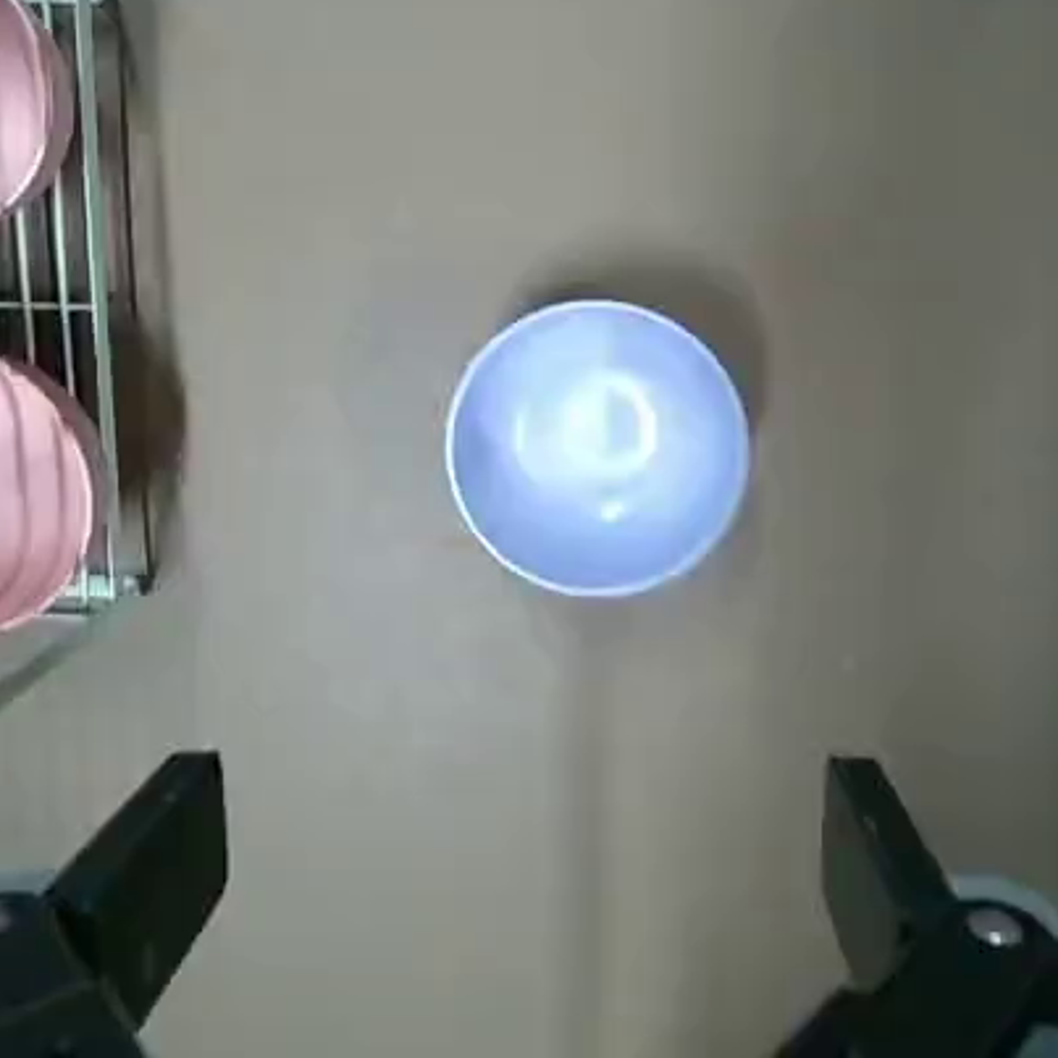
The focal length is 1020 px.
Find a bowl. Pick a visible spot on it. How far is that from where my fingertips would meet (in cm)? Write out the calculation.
Where the fingertips would meet: pixel (530, 773), depth ≈ 15.6 cm
Bowl: pixel (597, 444), depth ≈ 51.0 cm
Forward = object depth - fingertip depth = 51.0 - 15.6 = 35.4 cm
Right of the fingertips ≈ 1.4 cm
Down from the fingertips ≈ -4.9 cm
Total distance = √(forward² + right² + down²) = √(35.4² + 1.4² + (-4.9)²) = 35.8 cm
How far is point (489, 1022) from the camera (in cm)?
58.3
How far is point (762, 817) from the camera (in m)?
0.55
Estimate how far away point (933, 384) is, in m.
0.50
